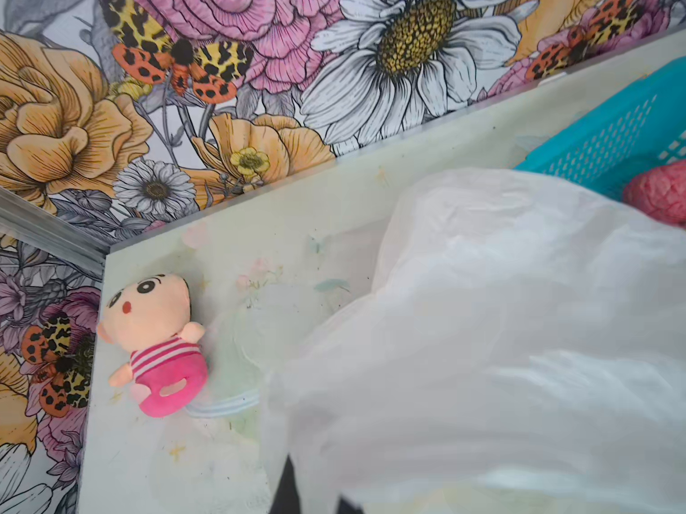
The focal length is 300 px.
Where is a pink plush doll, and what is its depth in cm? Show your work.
Location: (146, 322)
Opposite edges: (139, 281), (170, 413)
Apparent size = √((170 − 139)² + (413 − 281)²) = 136 px
Actual size ≈ 16.5 cm
Depth = focal length × actual size ÷ apparent size = 300 × 16.5 ÷ 136 = 36.4 cm
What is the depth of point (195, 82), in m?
0.39
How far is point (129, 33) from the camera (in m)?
0.33
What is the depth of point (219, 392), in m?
0.41
